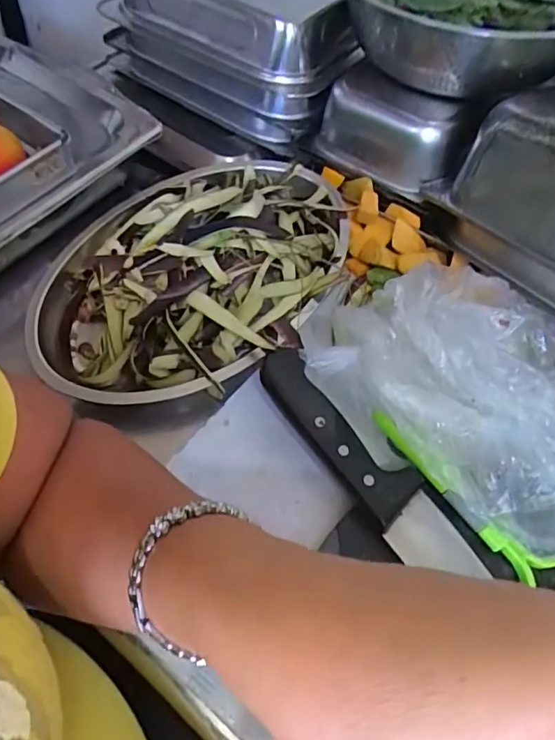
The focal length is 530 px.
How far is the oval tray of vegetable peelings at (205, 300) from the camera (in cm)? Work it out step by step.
Edges: (58, 392), (312, 172)
Real span ≈ 27.8 cm
Apparent span = √((312 − 58)² + (392 − 172)²) = 336 px
Distance from the camera = focal length × real span / apparent span = 530 × 27.8 / 336 = 43.9 cm
